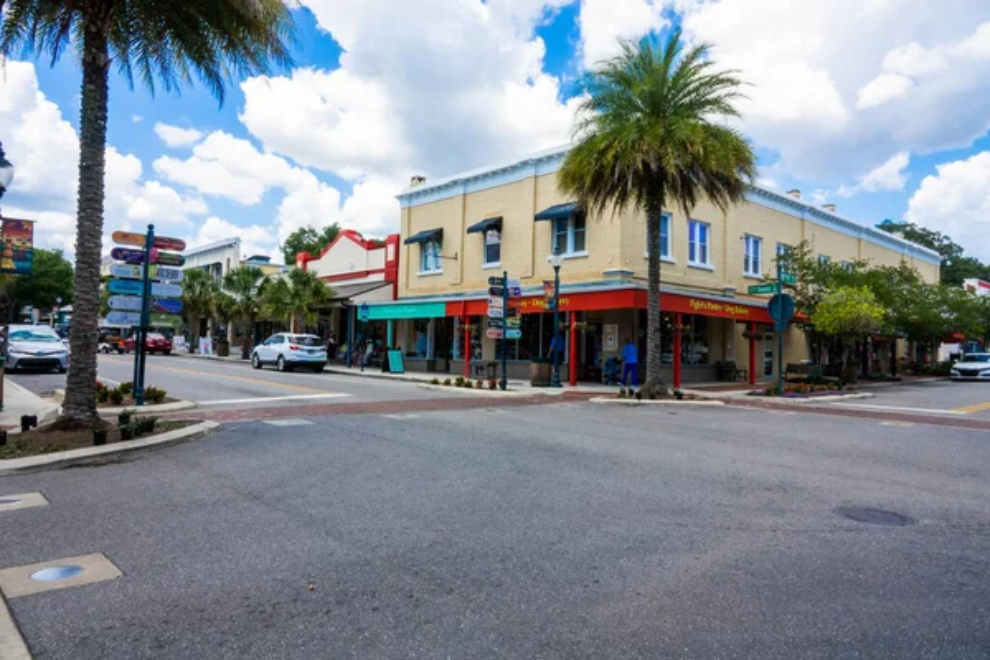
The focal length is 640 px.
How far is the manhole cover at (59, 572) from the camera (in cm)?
415.6
